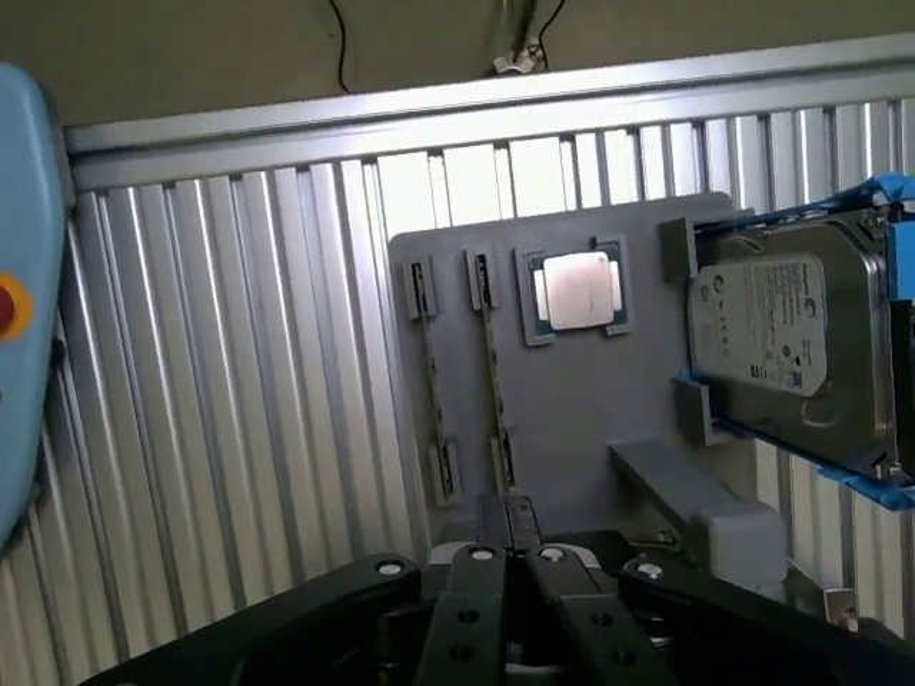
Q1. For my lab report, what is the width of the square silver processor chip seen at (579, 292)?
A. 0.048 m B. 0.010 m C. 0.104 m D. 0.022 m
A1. A

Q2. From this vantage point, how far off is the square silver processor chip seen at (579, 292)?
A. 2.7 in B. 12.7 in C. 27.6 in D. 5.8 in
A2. B

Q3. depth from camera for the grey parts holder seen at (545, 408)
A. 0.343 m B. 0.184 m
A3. A

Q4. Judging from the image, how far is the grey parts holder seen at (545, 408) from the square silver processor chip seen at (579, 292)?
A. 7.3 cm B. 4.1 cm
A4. A

